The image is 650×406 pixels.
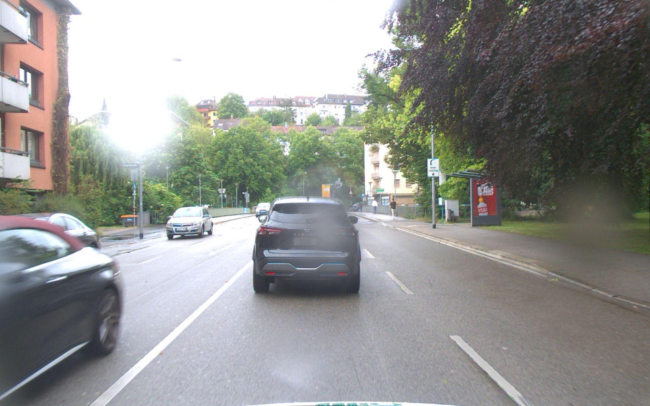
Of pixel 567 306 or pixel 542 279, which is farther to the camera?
pixel 542 279

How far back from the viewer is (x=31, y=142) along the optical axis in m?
26.2

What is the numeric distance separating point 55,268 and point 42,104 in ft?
83.9

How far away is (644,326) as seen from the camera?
6.92 meters

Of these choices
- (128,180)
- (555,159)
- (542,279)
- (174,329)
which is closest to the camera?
(174,329)

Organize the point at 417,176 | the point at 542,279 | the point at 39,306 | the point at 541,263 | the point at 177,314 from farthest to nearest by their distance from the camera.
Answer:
the point at 417,176, the point at 541,263, the point at 542,279, the point at 177,314, the point at 39,306

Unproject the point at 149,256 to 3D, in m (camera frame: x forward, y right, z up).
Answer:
(17.02, -5.62, -1.69)

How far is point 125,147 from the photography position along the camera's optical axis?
4050cm

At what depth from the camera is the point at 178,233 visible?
25967 millimetres

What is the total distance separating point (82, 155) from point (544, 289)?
120ft

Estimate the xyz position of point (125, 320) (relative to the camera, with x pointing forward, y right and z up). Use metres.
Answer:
(6.00, -2.25, -1.27)

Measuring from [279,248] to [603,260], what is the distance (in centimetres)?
798

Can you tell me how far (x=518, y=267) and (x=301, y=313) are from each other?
7.00 m

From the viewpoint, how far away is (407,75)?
17.0 m

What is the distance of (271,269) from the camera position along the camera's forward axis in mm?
8437

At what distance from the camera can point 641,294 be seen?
8838mm

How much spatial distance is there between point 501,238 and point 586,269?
25.3ft

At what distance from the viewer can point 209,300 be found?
28.1ft

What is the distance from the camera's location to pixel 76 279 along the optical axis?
16.4ft

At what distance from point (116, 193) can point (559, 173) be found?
101ft

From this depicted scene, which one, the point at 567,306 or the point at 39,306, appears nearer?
the point at 39,306

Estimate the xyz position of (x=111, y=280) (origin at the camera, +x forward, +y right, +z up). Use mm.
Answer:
(5665, -2265, -802)

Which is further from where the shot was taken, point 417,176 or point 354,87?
point 417,176
